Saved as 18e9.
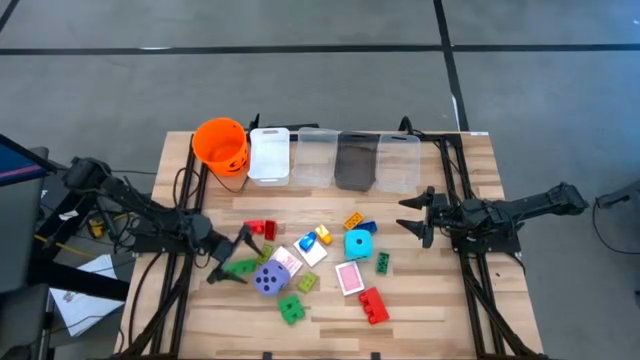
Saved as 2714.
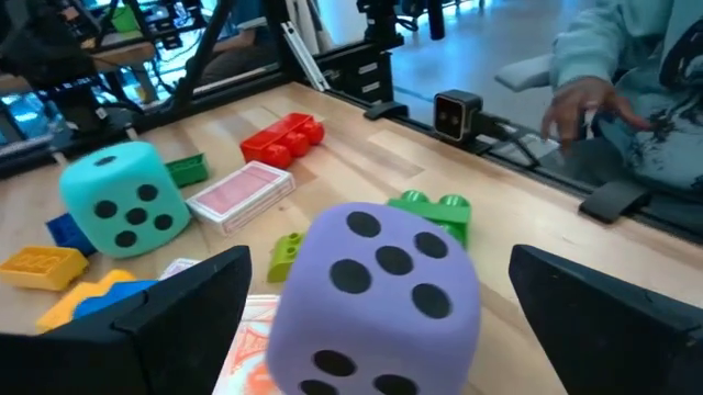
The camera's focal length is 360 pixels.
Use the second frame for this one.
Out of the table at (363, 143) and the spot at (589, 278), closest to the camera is the spot at (589, 278).
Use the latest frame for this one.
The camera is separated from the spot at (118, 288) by 22 cm.
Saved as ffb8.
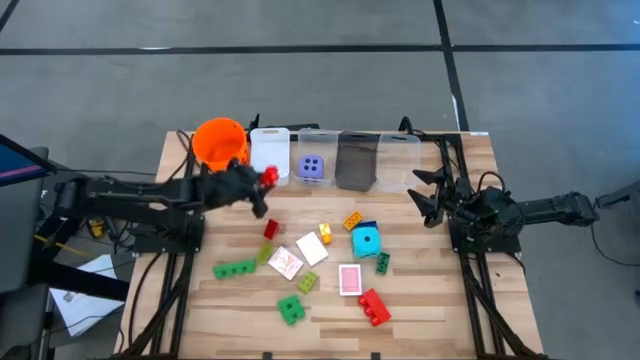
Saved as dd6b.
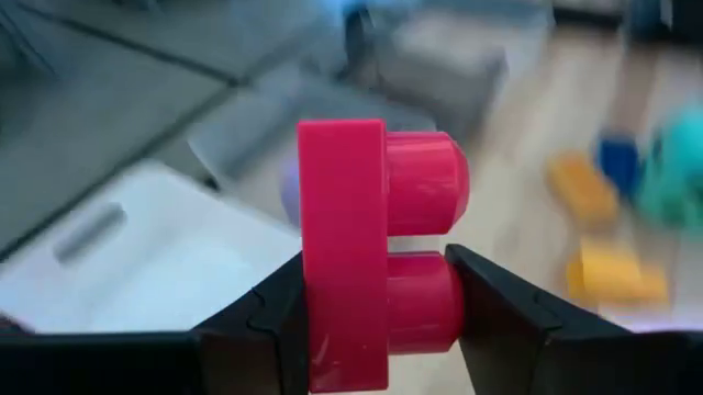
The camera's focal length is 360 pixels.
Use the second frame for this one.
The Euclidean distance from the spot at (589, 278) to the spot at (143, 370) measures 9 cm.
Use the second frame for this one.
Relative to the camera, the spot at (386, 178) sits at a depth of 37 cm.
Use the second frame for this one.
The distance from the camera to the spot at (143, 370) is 6 cm.
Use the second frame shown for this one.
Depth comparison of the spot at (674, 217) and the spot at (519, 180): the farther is the spot at (519, 180).
